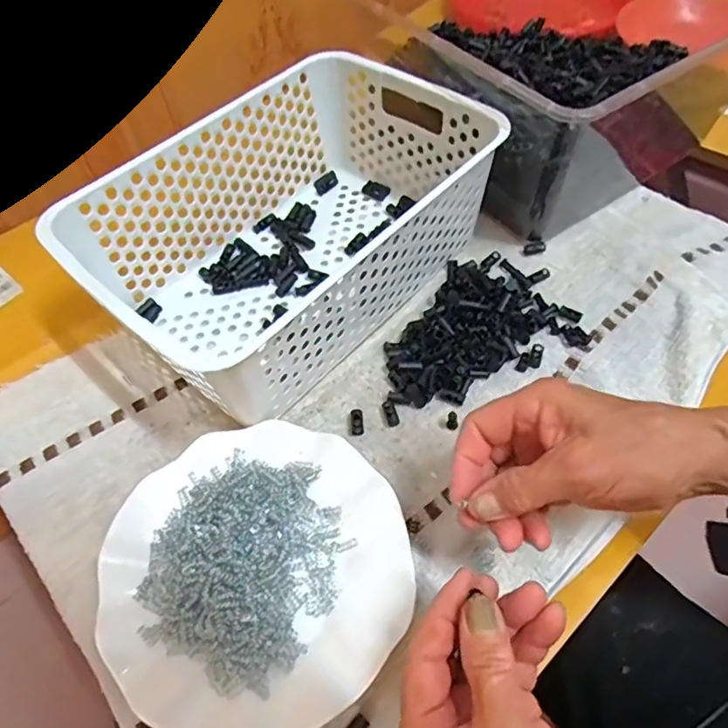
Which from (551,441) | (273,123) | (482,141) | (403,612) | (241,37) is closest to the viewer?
(551,441)

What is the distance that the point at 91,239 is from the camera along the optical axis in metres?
0.42

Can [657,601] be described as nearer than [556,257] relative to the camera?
Yes

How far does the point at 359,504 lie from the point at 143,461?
0.530 feet

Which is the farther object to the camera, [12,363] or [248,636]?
[12,363]

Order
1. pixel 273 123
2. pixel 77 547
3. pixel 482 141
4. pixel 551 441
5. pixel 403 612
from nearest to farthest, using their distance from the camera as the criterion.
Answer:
pixel 551 441 → pixel 403 612 → pixel 77 547 → pixel 482 141 → pixel 273 123

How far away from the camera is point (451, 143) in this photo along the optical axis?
466 mm

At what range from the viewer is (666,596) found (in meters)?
0.40

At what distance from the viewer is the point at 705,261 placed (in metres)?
0.49

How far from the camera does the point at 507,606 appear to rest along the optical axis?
27.9 centimetres

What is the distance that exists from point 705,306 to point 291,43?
588mm

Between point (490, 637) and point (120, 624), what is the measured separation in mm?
211

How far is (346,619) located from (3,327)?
0.38 metres

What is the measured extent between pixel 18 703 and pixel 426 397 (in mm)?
715

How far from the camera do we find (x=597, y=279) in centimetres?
47.7

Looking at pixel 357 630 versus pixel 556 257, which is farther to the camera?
pixel 556 257

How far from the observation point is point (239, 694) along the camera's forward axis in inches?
11.95

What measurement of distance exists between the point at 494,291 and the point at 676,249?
0.603ft

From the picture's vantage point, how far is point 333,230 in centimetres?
52.3

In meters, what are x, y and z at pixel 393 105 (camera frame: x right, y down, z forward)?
(0.026, -0.227, 0.486)

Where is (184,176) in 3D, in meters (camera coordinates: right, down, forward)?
(-0.145, -0.152, 0.450)

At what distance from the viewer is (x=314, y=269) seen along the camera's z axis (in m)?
0.49

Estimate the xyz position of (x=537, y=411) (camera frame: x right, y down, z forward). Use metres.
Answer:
(0.091, 0.025, 0.292)
